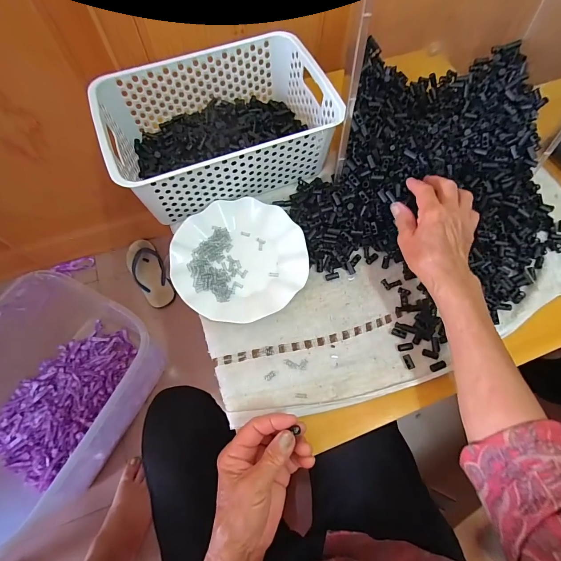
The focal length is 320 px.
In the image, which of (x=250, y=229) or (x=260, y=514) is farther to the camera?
(x=250, y=229)

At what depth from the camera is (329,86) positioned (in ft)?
1.422

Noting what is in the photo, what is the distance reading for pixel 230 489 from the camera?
11.95 inches

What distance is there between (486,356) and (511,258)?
21.2 cm

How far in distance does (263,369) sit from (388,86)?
43.3 centimetres

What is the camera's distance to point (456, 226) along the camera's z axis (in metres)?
0.361

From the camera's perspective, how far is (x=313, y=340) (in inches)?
16.33

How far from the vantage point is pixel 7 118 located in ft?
1.816

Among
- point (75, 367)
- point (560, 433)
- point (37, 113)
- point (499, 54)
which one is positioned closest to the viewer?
point (560, 433)

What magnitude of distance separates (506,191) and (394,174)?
0.516ft

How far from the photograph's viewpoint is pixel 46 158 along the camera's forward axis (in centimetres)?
64.7

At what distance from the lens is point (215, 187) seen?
43.5 centimetres

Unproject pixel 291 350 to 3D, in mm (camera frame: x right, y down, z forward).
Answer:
(14, 91, 410)

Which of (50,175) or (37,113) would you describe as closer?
(37,113)

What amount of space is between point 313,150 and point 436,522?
524mm

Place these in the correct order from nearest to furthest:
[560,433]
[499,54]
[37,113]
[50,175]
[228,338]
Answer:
[560,433] → [228,338] → [499,54] → [37,113] → [50,175]

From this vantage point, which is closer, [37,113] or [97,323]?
[37,113]

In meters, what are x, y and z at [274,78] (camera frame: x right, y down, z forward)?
(-0.010, -0.336, 0.528)

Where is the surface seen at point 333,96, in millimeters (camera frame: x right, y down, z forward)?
(71, -247, 426)

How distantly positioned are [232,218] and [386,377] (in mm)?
302

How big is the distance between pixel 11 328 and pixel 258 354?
2.902ft

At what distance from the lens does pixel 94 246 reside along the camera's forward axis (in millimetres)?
949

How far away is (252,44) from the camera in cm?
47.6
